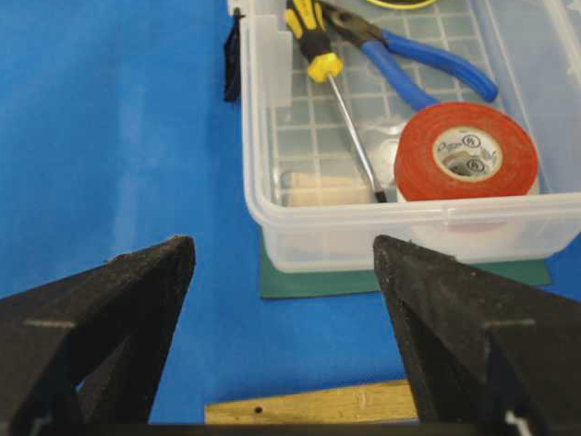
Would you say pixel x=523, y=21 sits under 200 mm away from the camera?
Answer: No.
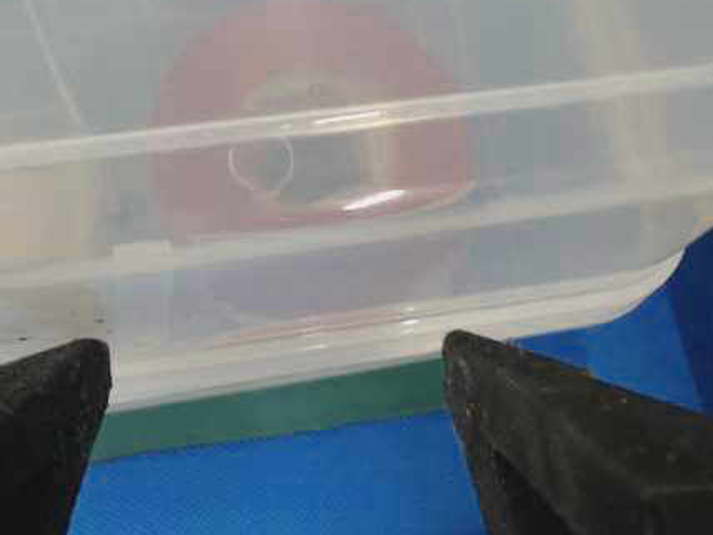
Would you say pixel x=170, y=374 sits under 500 mm away from the camera?
Answer: Yes.
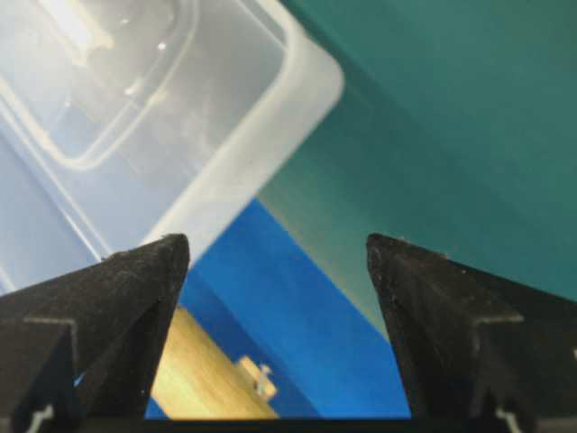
Would you say pixel x=546, y=419 sits under 40 mm away from the camera?
Answer: No.
